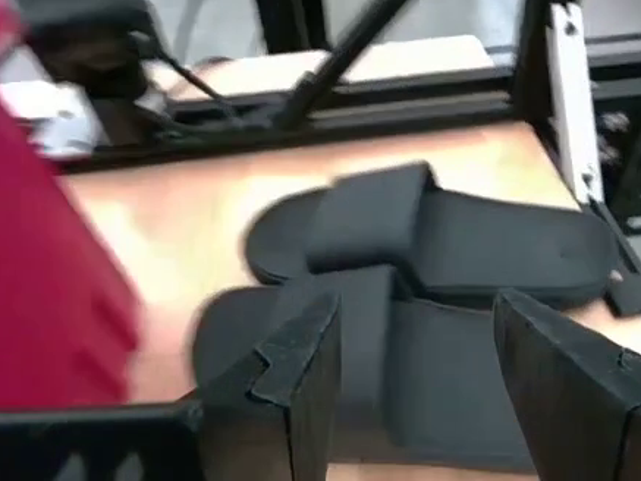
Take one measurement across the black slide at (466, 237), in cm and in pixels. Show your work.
Physical size ≈ 24.3 cm
Endpoints: (262, 214), (616, 254)
Size in the image = sqrt((616 - 262)^2 + (254 - 214)^2) = 356 px
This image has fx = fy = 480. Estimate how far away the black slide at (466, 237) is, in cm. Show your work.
Distance from the camera = focal length * physical size / size in the image = 480 * 24.3 / 356 = 32.8 cm
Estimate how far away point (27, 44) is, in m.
0.34
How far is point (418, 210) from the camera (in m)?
0.30
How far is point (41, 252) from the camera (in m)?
0.21
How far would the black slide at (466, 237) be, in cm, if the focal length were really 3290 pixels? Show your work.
Distance from the camera = focal length * physical size / size in the image = 3290 * 24.3 / 356 = 224.6 cm
